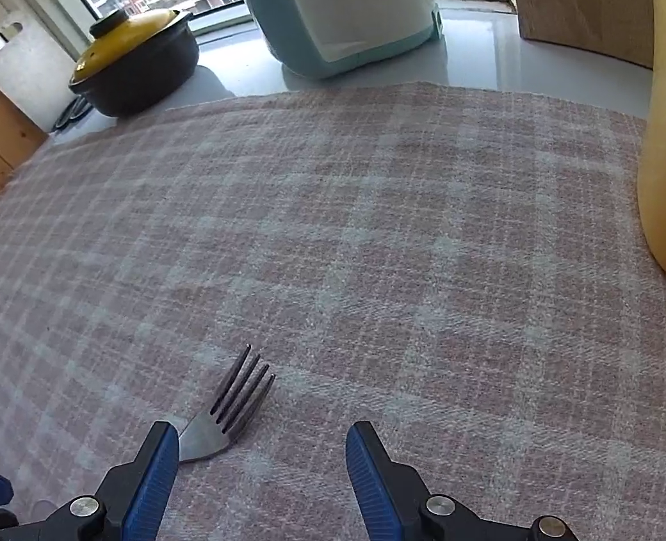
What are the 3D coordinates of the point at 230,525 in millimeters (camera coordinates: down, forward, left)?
(103, 132, 39)

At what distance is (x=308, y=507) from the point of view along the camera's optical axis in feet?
0.430

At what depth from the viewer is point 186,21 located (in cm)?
35.7

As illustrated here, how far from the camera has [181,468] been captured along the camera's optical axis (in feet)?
0.494

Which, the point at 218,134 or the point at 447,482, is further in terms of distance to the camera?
the point at 218,134

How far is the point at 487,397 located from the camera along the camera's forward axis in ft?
0.460

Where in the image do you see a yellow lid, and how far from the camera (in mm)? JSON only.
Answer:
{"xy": [126, 43], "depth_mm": 335}

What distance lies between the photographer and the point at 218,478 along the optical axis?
145 mm

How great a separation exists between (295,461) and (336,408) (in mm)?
27

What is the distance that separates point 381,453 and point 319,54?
26.7 cm

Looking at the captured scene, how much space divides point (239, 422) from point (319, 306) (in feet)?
0.211

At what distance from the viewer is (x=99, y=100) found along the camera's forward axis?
0.373m

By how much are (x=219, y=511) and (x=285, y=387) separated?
6.1 centimetres

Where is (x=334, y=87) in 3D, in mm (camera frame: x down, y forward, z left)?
(-149, 297, -6)

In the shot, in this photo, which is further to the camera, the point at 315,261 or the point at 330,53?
the point at 330,53

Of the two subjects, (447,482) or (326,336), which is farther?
(326,336)

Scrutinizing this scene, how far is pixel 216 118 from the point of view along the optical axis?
31.9 cm

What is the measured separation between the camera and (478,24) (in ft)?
1.075
